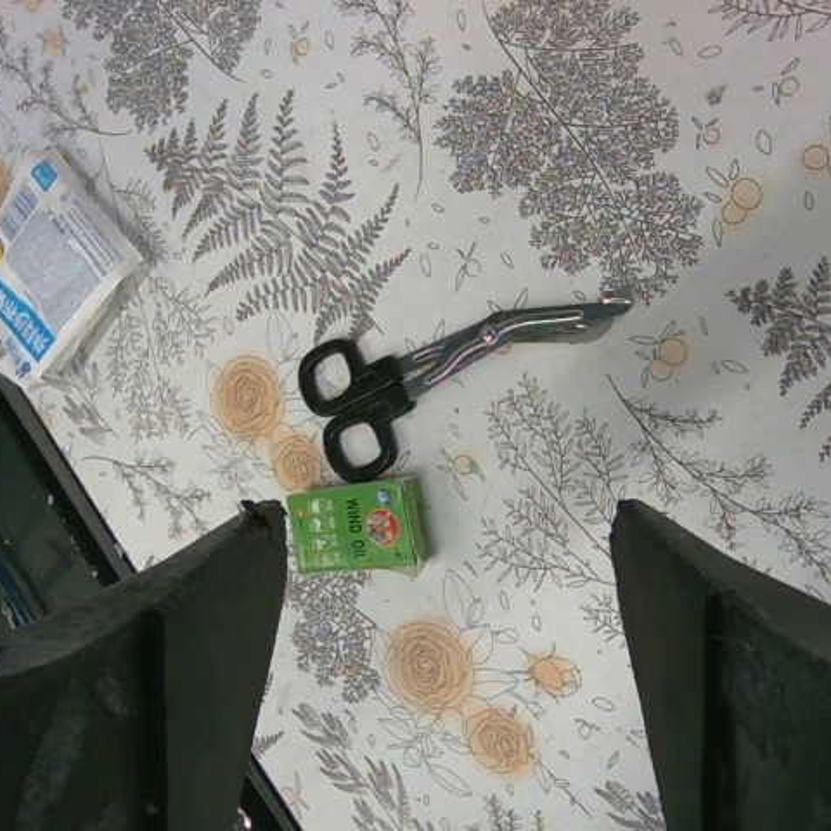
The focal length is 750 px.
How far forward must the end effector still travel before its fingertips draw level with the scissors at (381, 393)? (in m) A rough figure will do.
0.13 m more.

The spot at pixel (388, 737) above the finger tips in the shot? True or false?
False.

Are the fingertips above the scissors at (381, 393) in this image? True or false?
False.

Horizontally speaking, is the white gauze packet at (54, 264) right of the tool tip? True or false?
false

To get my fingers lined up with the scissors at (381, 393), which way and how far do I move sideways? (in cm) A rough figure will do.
Around 3 cm to the left.

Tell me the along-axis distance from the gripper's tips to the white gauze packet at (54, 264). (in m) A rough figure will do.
About 0.22 m.

